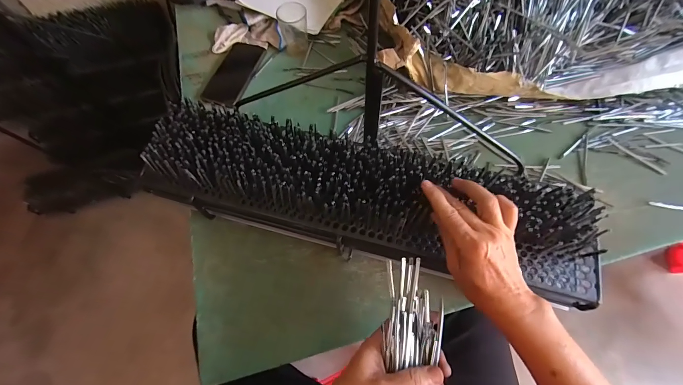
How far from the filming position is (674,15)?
0.565 m

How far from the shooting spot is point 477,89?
1.787 feet

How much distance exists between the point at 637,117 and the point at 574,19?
0.689ft

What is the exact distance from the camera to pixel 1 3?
85.3 centimetres

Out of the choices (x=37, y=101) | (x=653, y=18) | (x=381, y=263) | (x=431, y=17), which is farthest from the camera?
(x=37, y=101)

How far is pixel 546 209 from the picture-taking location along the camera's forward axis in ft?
1.138

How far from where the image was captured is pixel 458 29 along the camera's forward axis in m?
0.513

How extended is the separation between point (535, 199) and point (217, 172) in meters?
0.391

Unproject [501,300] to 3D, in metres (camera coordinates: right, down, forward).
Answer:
(0.149, 0.100, 0.282)

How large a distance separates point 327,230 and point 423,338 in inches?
6.49

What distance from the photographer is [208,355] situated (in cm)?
40.8

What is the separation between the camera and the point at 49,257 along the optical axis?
1.055 meters

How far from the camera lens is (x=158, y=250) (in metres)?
1.129

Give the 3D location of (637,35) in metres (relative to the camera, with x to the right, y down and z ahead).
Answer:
(0.540, -0.287, 0.553)

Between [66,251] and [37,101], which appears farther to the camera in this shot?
[66,251]

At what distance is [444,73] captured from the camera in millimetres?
538

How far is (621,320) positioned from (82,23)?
1866 millimetres

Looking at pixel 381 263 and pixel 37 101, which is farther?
pixel 37 101

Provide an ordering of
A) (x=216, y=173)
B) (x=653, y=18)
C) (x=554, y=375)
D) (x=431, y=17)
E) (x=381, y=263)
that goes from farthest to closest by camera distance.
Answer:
(x=653, y=18) > (x=431, y=17) > (x=381, y=263) > (x=216, y=173) > (x=554, y=375)

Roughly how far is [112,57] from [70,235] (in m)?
0.664

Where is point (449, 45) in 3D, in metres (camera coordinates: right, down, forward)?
(0.184, -0.251, 0.518)

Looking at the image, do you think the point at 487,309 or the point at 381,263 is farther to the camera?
the point at 381,263

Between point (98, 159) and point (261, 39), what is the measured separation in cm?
89.3
